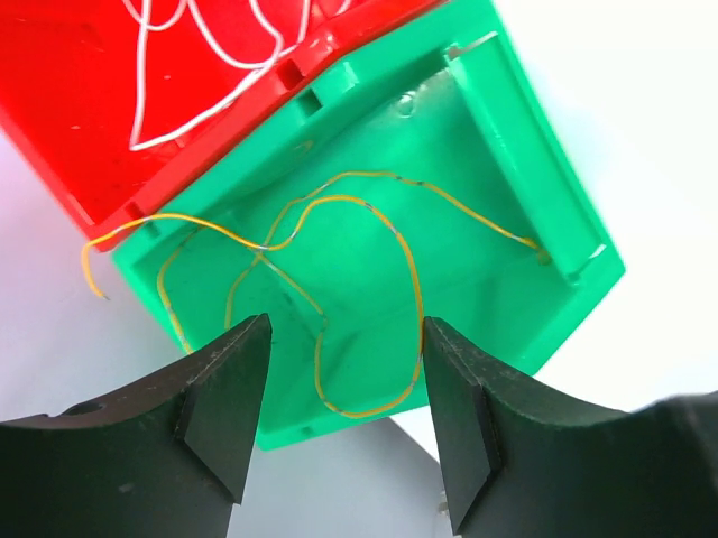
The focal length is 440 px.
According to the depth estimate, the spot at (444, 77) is one hundred eighty-eight millimetres from the camera.
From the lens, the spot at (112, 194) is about one hundred ninety-eight millimetres away.
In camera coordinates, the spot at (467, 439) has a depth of eighty-eight millimetres.
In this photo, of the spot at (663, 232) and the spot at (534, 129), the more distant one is the spot at (663, 232).
